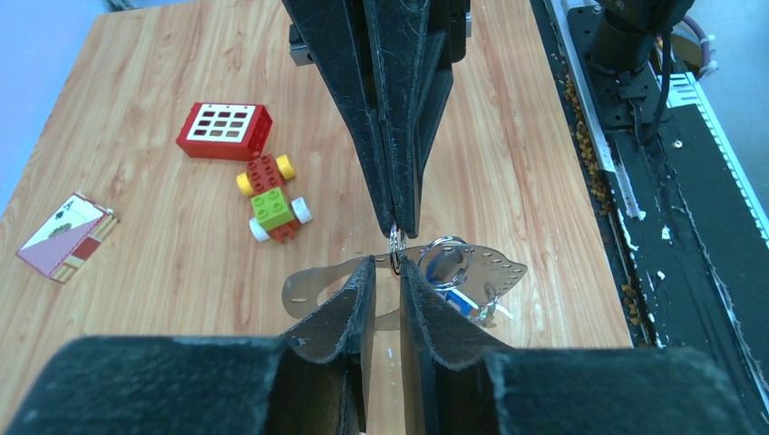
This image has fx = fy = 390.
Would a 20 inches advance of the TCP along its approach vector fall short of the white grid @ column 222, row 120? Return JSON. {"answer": false}
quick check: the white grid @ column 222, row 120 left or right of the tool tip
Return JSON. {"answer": "left"}
